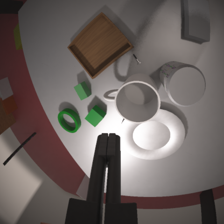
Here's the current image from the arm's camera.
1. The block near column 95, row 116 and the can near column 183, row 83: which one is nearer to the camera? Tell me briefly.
The can, I think.
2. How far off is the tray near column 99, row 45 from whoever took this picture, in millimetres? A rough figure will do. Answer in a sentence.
The depth is 251mm.
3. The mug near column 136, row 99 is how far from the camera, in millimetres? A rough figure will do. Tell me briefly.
Maybe 293mm.
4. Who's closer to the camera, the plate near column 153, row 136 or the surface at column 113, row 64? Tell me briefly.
Closer: the surface at column 113, row 64
